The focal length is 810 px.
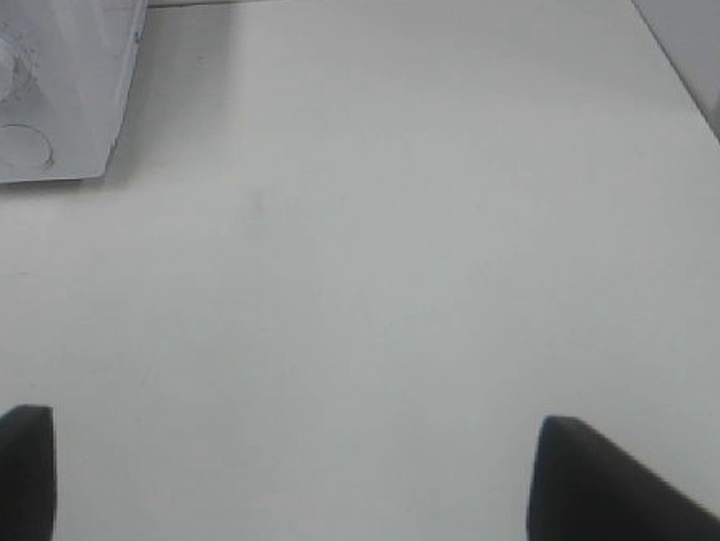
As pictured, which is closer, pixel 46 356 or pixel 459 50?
pixel 46 356

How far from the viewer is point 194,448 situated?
39.5 centimetres

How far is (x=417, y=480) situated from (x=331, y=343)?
0.298 feet

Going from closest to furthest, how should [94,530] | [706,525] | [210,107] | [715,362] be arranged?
[706,525] < [94,530] < [715,362] < [210,107]

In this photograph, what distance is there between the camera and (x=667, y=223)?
0.497 meters

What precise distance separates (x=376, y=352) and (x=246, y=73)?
0.284 metres

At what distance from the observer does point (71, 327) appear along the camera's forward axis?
449 mm

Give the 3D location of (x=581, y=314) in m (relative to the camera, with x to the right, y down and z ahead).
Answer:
(0.120, 0.024, 0.451)

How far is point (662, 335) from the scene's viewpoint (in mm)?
441

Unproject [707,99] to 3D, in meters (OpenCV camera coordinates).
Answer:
(0.236, -0.117, 0.574)

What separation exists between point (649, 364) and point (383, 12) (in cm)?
37.7

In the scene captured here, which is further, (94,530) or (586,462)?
(94,530)

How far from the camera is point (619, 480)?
0.105 m

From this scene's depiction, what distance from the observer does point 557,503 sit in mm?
117

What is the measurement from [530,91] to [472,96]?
1.63 inches

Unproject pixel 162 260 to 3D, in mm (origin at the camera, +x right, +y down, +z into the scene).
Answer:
(-120, -6, 483)

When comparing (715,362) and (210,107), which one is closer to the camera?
(715,362)

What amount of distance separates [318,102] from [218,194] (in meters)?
0.117

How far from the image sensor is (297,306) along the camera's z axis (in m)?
0.456

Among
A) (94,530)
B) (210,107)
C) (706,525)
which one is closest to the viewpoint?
(706,525)

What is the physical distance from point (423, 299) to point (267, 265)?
95mm

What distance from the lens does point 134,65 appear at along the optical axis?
62.7 centimetres

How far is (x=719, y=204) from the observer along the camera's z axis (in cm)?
50.8
